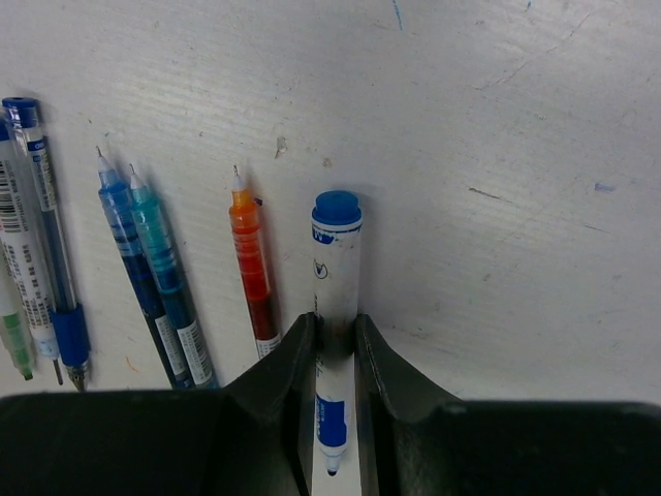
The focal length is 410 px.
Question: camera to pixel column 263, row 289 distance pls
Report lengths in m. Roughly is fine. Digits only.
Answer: 0.14

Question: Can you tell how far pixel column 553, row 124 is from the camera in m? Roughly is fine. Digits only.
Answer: 0.11

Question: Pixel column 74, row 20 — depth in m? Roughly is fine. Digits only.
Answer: 0.11

